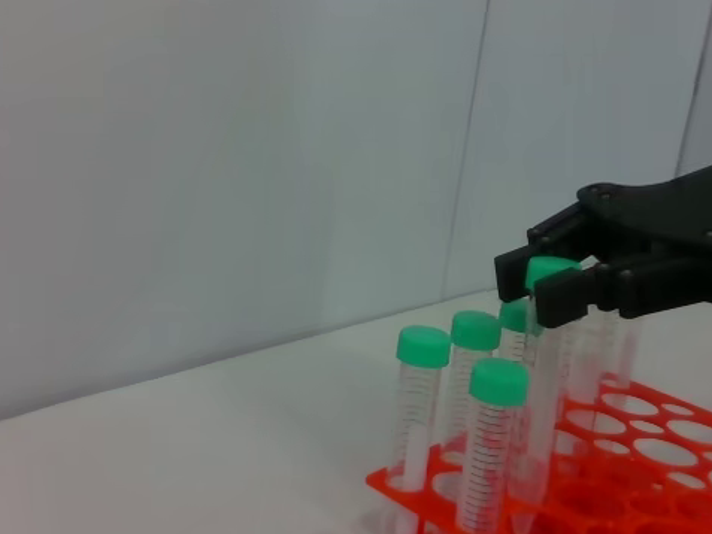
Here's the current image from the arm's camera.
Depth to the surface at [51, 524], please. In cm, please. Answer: 40.6
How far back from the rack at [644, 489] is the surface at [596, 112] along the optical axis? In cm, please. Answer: 43.0
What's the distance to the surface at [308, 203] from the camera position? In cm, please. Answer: 60.7
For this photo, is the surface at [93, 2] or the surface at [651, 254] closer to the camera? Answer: surface at [651, 254]
